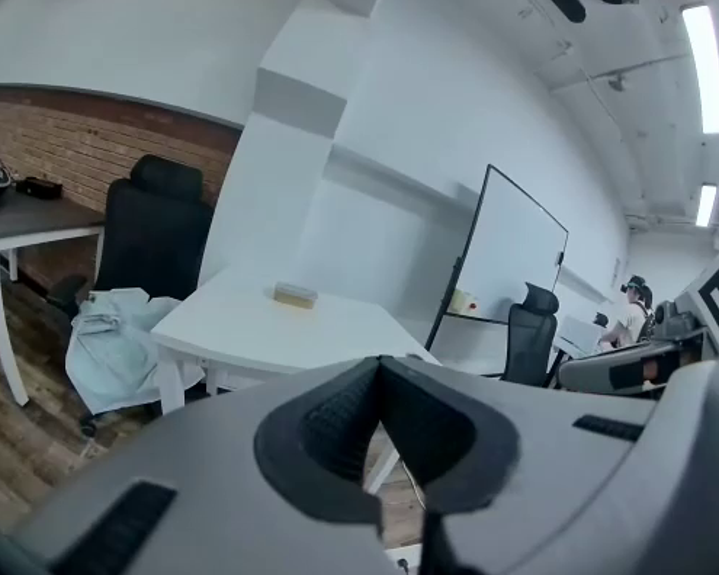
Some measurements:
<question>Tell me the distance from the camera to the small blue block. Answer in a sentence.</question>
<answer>There isn't a small blue block in this view.</answer>
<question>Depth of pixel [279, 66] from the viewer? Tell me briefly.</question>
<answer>Approximately 22.9 inches.</answer>
